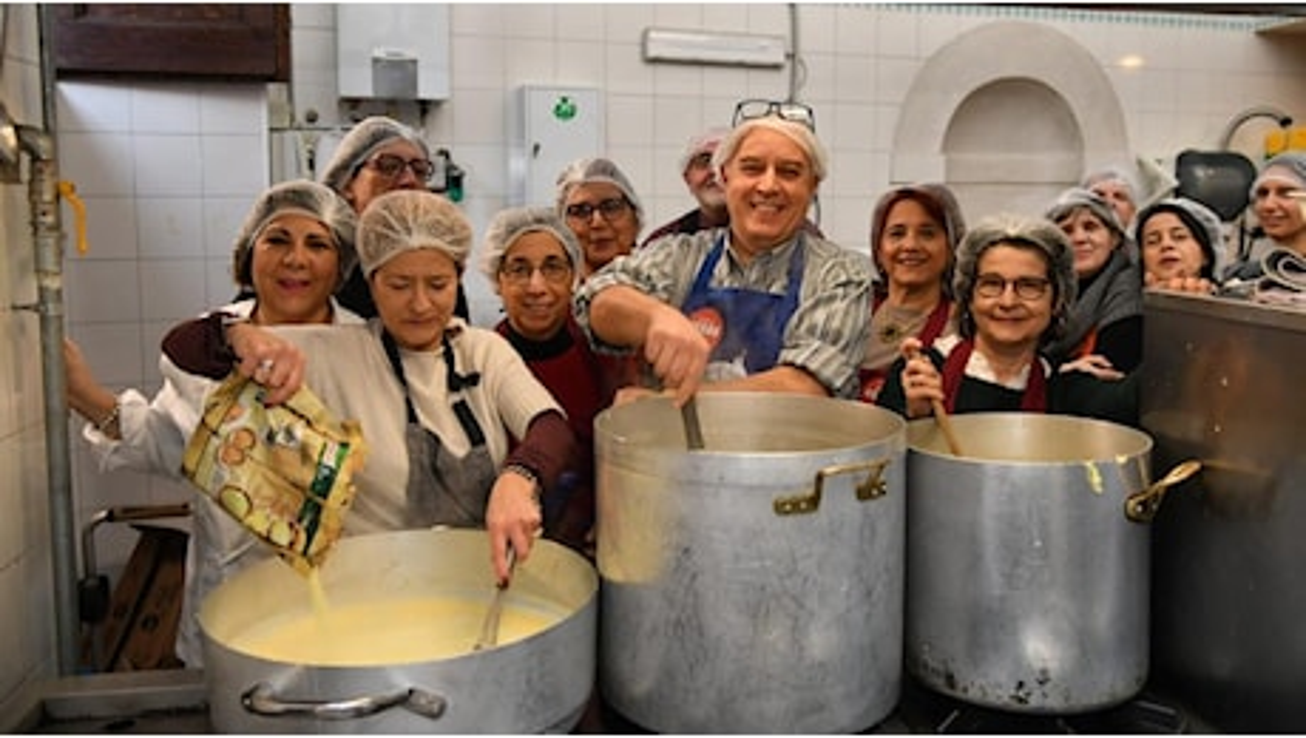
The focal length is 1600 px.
camera proximity the woman wearing glasses at x=163, y=424 vs the large aluminum pot at x=1029, y=560:
large aluminum pot
the hair net on head at x=1026, y=239 camera distance (centimeters):
295
camera depth of the spot at pixel x=662, y=512 (centimeters):
207
the spot at pixel x=75, y=61 camera depth (centimeters):
433
